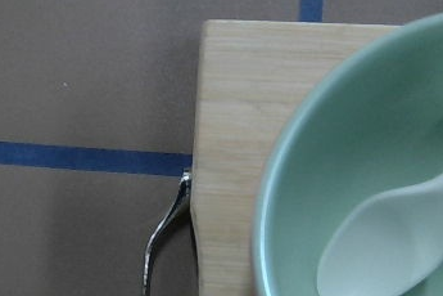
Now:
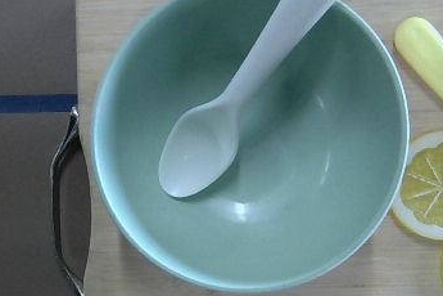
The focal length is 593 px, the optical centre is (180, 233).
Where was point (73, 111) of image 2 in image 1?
[185, 176]
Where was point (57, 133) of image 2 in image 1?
[154, 203]
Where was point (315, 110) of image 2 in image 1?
out of view
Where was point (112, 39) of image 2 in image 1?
[247, 86]
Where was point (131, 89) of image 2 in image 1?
[306, 157]
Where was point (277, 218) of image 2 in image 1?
out of view
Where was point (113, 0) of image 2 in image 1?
[253, 36]
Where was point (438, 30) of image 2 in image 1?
out of view
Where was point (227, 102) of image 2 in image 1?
out of view
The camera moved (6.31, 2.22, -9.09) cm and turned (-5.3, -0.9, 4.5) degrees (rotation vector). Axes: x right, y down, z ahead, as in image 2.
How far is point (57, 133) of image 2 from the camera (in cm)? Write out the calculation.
In image 1: (154, 203)
Lens distortion: small
With the camera's turn undone = (154, 203) rotated by (5.3, 0.9, -4.5) degrees = (159, 149)
Parallax in x = 159 - 57 = 102 px
Pixels from centre = 159 - 180 = -21 px
Depth = (focal length × move right - pixels from centre × move ahead) / parallax = (593 × 6.31 - (-21) × (-9.09)) / 102 = (3741.83 - 190.89) / 102 = 3550.94 / 102 = 34.8 cm
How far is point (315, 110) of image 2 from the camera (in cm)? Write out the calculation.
In image 1: out of view, so can't triangulate
Estimated depth ≈ 29.5 cm
